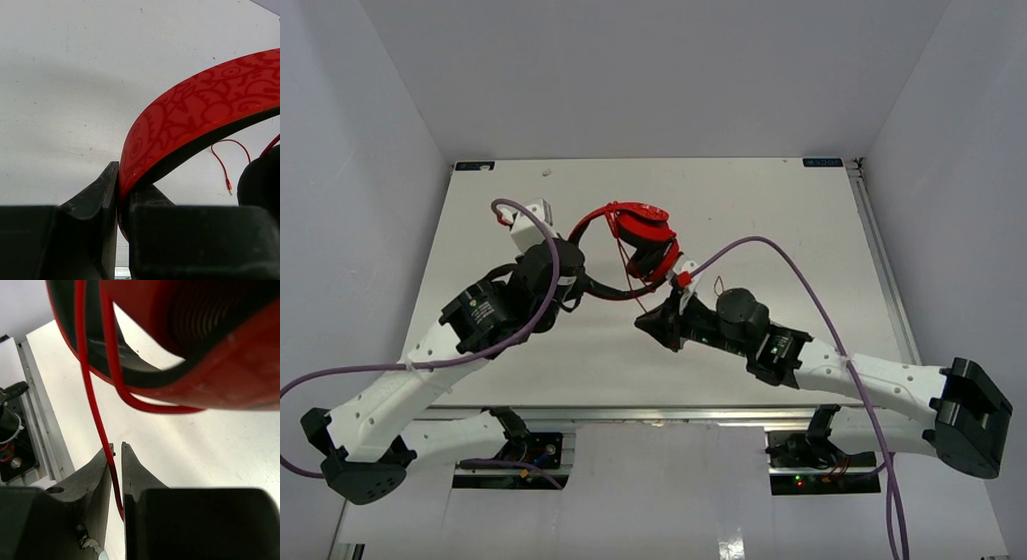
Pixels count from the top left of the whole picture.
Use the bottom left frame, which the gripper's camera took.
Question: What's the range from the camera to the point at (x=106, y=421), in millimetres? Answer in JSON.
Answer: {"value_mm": 406}

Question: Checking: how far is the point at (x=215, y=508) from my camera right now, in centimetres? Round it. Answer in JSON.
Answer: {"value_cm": 3}

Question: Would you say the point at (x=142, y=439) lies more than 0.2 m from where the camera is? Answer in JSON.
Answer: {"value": true}

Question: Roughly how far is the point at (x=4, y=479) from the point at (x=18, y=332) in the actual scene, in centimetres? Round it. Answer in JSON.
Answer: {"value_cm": 42}

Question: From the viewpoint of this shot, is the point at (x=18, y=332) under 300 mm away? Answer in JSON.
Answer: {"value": false}

